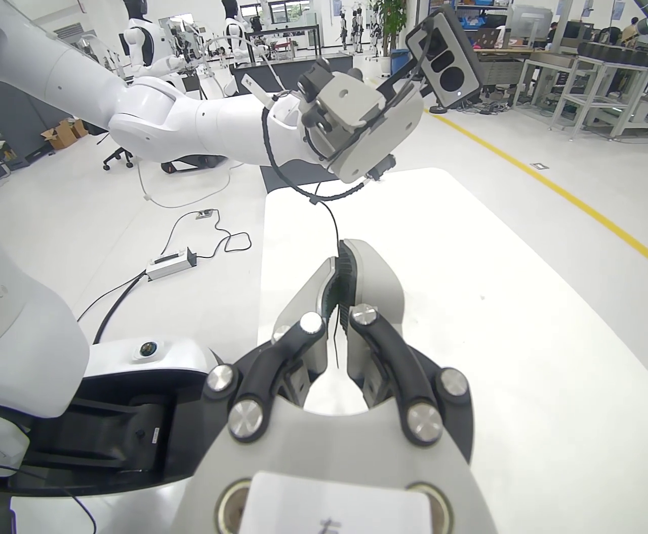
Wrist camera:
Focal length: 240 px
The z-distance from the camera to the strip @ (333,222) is 25in.
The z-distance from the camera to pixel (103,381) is 27in.
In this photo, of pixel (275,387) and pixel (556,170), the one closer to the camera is pixel (275,387).
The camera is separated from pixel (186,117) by 11in.
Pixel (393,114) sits 5in from the camera.
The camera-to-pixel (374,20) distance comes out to 179in.
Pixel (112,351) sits 29in from the camera.
